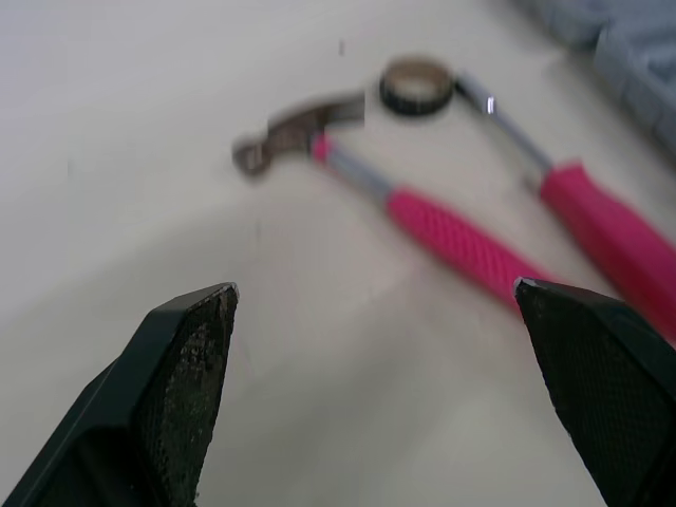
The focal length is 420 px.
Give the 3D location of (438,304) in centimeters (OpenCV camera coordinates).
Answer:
(3.6, 1.8, 15.0)

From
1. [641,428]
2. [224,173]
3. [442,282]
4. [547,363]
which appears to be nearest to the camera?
[641,428]

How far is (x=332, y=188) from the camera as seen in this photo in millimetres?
184

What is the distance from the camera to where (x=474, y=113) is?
8.40 inches

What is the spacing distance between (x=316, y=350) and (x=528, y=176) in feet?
0.41

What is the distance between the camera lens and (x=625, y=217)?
0.529 ft

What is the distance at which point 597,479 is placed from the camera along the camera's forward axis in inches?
2.79

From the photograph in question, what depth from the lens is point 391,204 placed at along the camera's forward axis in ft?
0.58

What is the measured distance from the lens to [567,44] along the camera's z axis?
244 millimetres

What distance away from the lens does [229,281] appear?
6.21 inches

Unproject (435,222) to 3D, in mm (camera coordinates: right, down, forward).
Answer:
(38, -13, 166)

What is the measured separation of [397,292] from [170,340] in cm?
10.1

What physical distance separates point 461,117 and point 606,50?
0.09 metres

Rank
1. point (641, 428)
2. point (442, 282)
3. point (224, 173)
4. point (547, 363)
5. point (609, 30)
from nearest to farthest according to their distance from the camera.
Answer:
point (641, 428), point (547, 363), point (442, 282), point (224, 173), point (609, 30)

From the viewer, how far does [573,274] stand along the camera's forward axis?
158mm

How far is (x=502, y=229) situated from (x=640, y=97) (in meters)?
0.12

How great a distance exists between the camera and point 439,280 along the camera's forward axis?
0.512 feet

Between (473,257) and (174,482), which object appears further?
(473,257)

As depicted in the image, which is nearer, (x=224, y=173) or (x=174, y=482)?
(x=174, y=482)

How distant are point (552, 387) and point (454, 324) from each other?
5.9 cm

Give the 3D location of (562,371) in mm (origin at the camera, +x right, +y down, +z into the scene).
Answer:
(44, 23, 82)

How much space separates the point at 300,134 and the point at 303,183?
27 mm

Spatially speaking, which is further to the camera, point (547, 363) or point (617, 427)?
point (547, 363)
